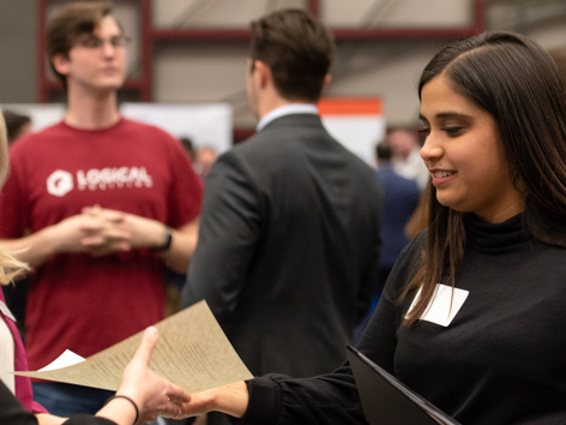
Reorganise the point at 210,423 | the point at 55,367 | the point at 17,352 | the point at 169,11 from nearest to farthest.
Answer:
the point at 55,367
the point at 17,352
the point at 210,423
the point at 169,11

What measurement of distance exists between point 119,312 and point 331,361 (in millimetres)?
599

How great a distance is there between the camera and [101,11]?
3.07 meters

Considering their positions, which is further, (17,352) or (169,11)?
(169,11)

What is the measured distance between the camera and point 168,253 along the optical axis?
114 inches

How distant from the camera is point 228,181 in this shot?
8.58 ft

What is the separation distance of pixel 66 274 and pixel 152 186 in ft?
1.14

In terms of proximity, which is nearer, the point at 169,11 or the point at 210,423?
the point at 210,423

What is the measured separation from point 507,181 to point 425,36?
10.2 meters

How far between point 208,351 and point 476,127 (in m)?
0.49

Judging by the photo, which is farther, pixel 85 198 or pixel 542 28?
pixel 542 28

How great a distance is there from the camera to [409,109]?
37.5 feet

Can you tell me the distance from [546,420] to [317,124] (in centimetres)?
145

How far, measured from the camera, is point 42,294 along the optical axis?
114 inches

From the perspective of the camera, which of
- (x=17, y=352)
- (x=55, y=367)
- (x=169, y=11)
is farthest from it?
(x=169, y=11)

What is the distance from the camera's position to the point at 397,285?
5.51 ft

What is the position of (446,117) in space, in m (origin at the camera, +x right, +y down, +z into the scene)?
(0.23, -0.13, 1.49)

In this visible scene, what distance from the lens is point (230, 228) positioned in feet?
8.42

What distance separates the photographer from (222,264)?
2556 millimetres

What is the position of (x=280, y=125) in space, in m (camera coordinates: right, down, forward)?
(-0.01, -0.22, 2.72)

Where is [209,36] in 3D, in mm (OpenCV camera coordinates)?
(-779, -1850, 11389)

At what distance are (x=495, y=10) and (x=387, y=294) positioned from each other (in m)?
10.3

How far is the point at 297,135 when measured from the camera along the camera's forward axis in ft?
8.87
